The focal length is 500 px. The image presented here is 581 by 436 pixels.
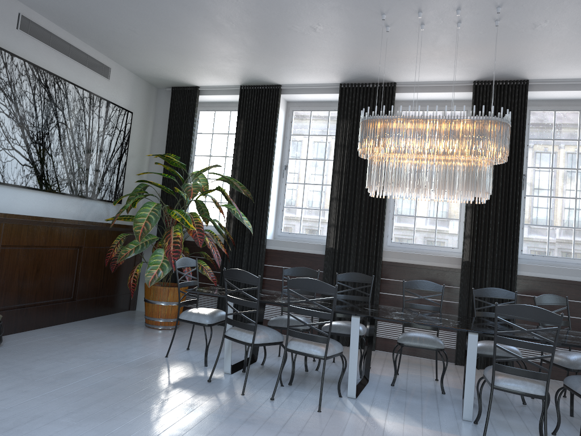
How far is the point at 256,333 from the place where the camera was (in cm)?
408

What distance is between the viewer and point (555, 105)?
6029 millimetres

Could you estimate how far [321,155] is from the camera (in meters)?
6.99

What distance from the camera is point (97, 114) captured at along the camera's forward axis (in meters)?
6.22

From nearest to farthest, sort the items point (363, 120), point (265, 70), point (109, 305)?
point (363, 120) < point (265, 70) < point (109, 305)

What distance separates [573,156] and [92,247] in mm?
5937

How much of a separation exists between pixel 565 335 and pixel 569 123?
3103 mm

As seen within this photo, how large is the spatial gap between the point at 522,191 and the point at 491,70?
1517 mm

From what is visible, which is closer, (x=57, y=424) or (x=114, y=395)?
(x=57, y=424)

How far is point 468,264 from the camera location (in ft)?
19.0

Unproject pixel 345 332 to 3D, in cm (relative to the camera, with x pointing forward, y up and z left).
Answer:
(480, -128, -53)

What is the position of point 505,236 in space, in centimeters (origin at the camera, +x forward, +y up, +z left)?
(571, -44, -245)

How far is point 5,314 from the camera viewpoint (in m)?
5.04

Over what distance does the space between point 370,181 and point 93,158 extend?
362cm

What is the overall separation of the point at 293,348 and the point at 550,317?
5.94 ft

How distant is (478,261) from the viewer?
5.74 metres

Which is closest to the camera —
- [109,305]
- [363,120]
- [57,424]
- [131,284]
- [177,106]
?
[57,424]

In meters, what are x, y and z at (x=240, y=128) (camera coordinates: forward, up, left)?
(6.98, 0.97, 0.70)

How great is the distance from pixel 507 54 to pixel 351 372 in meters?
3.50

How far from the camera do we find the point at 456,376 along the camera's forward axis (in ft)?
16.9

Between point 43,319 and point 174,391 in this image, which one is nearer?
point 174,391

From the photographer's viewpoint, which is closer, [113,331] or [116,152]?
[113,331]

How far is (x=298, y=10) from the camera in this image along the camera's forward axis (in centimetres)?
458
